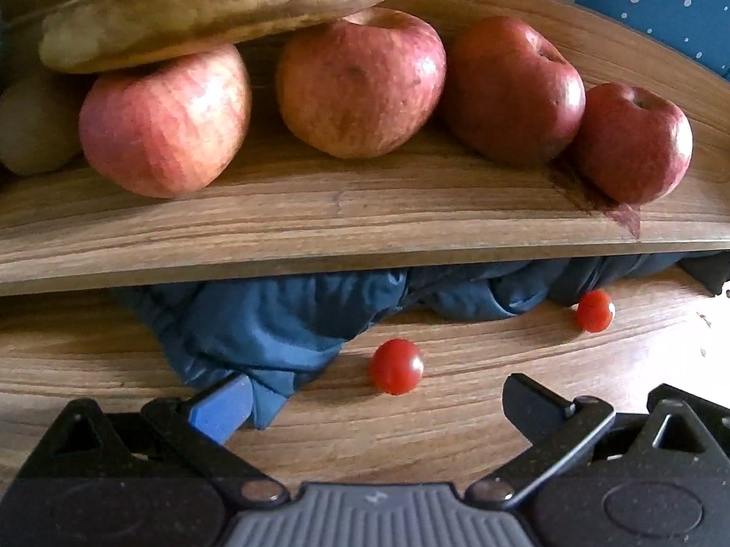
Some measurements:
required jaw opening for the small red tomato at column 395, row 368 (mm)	23
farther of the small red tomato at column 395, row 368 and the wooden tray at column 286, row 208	small red tomato
